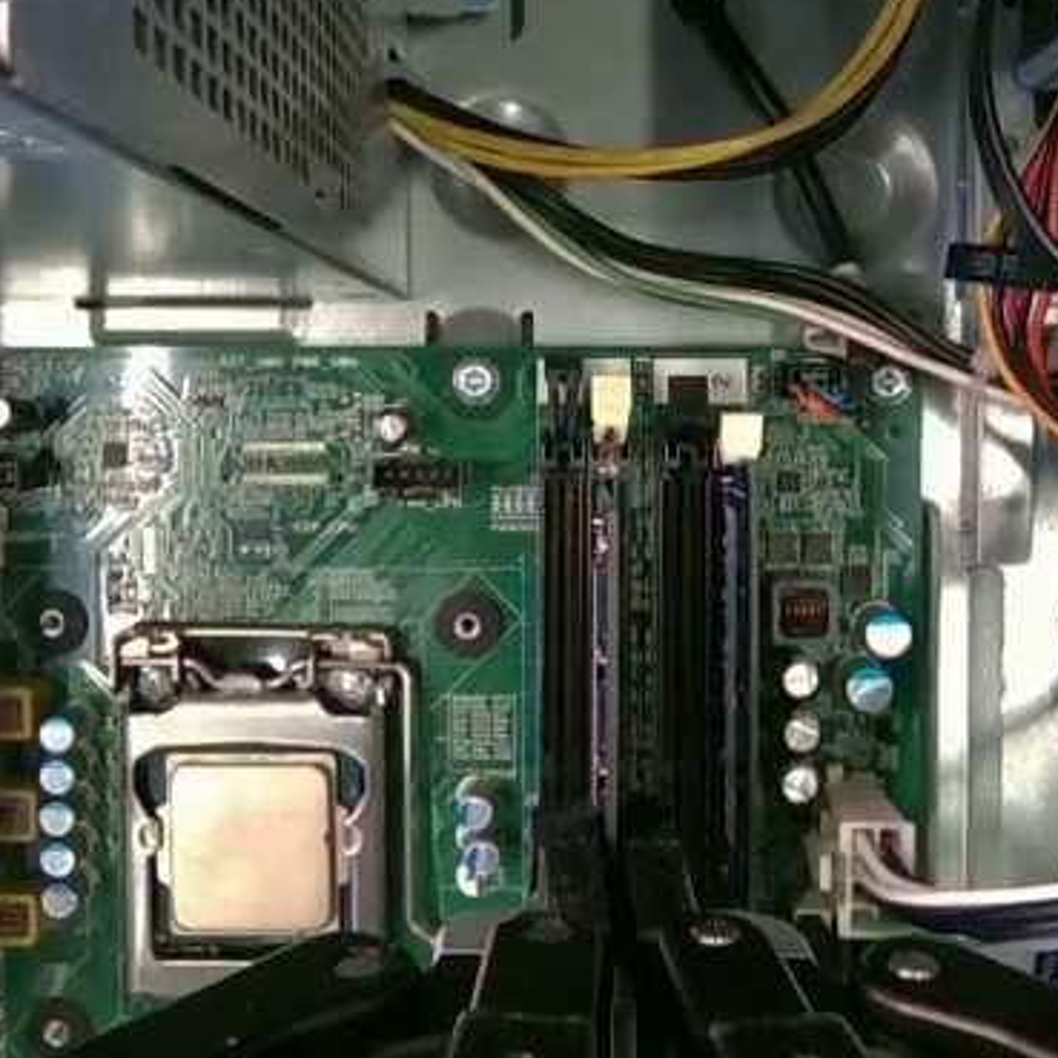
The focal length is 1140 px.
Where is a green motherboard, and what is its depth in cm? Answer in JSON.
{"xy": [70, 680], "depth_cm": 20.3}
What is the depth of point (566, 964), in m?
0.101
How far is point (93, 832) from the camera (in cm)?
20.1
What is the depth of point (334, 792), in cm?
19.7
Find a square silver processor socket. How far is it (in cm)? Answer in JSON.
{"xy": [248, 864], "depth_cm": 19.8}
